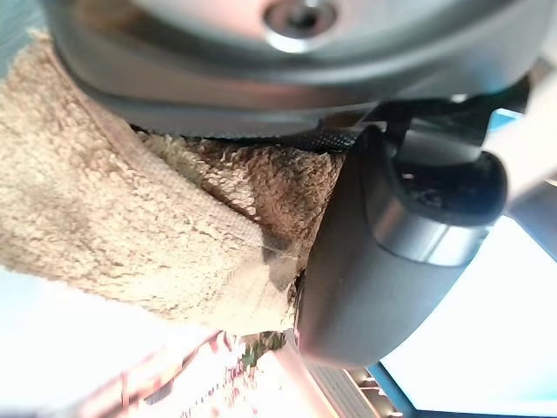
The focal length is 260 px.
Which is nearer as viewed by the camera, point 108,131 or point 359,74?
point 359,74

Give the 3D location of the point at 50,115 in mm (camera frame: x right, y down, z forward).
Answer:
(-74, -33, 82)

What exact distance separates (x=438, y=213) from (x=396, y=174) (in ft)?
0.038

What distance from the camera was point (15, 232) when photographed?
0.102m

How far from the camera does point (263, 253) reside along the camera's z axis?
0.098 meters

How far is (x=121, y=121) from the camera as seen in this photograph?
0.086 metres

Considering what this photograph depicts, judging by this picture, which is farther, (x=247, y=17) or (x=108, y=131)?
(x=108, y=131)

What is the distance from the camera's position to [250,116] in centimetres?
5.8

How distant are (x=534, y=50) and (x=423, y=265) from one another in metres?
0.045

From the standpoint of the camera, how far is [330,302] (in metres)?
0.085

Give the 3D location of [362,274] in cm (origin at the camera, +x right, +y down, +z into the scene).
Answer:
(1.9, 1.4, 6.9)

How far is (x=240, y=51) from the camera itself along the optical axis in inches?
1.78

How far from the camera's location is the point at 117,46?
4.4 centimetres

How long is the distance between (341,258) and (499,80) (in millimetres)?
50

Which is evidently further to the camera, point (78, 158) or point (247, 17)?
point (78, 158)

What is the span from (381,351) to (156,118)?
0.097 metres

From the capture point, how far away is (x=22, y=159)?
3.60 inches

